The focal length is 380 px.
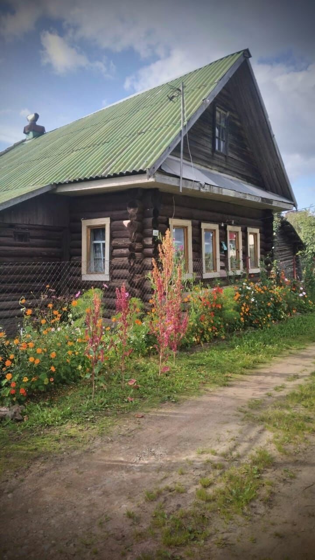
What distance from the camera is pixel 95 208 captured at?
995cm

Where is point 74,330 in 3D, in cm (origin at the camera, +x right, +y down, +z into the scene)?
(-137, 83, 623)

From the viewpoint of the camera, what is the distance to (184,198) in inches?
410

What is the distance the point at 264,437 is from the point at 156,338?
3.40 m

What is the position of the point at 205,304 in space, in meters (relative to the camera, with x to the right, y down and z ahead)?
(1.07, 0.54, 8.38)

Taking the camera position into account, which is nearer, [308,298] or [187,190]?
[187,190]

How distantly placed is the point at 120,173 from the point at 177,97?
13.0 feet

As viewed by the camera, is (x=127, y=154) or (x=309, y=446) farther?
(x=127, y=154)

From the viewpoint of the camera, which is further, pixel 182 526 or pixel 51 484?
pixel 51 484

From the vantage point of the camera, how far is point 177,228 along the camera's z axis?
1050 centimetres

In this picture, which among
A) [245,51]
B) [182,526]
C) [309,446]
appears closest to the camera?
[182,526]

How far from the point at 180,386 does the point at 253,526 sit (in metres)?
2.90

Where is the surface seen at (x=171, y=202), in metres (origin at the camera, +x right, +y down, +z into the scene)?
(0.37, -2.04, 9.95)

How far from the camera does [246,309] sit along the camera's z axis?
952cm

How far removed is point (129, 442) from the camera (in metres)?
3.94

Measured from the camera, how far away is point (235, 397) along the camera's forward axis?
524cm

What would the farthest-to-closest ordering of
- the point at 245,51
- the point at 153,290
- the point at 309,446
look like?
the point at 245,51
the point at 153,290
the point at 309,446

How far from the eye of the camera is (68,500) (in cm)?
300

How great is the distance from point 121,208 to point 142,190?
2.34ft

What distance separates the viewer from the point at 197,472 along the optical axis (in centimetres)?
338

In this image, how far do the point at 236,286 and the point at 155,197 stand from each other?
3.09 meters

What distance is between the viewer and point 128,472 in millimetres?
3398

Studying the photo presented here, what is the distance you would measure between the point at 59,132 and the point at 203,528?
54.9ft
